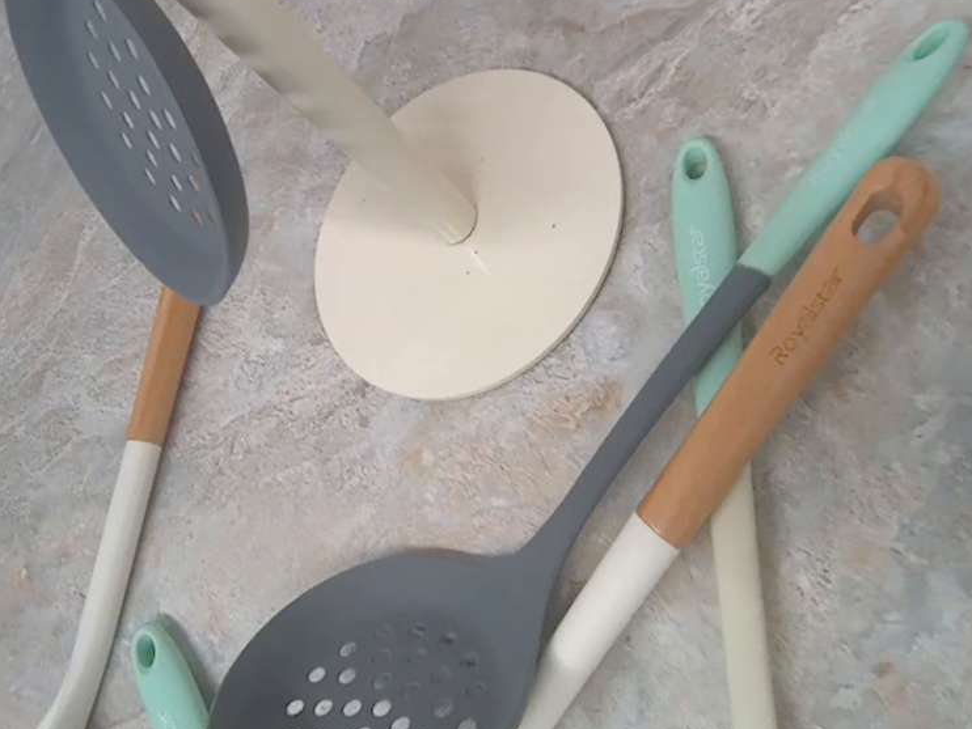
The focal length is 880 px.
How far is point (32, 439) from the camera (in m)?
0.445
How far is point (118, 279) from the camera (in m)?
0.460
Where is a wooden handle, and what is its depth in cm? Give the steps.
Position in the image: (845, 272)
Edges: (655, 531), (920, 166)
Size in pixels = √((920 − 655)² + (531 − 166)²) = 451 px
Physical size ≈ 12.6 cm
Distance = focal length × physical size ÷ size in pixels = 880 × 12.6 ÷ 451 = 24.6 cm
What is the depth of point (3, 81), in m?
0.582
